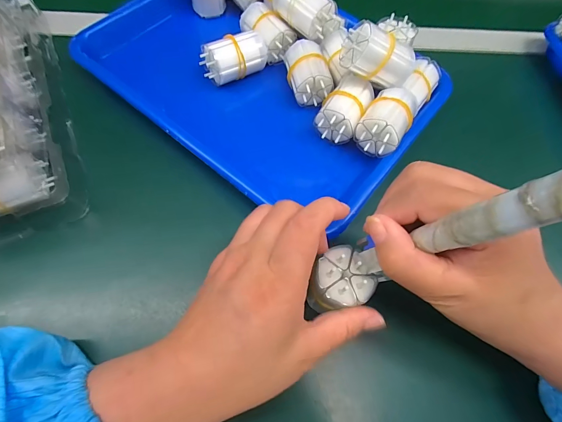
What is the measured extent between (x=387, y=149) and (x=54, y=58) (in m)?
0.36

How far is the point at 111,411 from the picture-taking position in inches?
6.25

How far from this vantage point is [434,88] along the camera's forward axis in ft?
1.06

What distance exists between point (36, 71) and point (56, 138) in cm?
7.4

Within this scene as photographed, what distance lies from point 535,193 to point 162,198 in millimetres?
266

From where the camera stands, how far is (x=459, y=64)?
40.8 centimetres

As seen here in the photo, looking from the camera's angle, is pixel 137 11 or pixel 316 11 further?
pixel 137 11

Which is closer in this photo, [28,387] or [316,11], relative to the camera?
[28,387]

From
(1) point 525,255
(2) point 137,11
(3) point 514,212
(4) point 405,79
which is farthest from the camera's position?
(2) point 137,11

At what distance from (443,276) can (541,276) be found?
0.04 meters

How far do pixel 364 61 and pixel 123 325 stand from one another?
28.5 cm

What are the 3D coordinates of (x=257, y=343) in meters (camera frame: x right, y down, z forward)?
(-0.012, 0.067, 0.160)

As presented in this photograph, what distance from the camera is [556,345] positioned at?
0.543ft

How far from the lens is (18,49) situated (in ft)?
1.00

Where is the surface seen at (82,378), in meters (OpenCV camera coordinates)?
(-0.113, 0.096, 0.176)

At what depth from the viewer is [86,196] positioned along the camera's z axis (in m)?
0.27

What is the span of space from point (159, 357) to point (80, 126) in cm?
24.2

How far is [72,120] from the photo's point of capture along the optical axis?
0.983ft

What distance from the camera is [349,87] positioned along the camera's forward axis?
29.8 centimetres

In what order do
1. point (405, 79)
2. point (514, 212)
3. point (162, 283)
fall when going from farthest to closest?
point (405, 79) > point (162, 283) > point (514, 212)

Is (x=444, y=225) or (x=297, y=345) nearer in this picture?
(x=444, y=225)

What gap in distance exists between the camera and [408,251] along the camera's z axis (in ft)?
0.54

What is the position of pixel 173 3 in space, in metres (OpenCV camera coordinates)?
(-0.127, -0.244, 0.365)
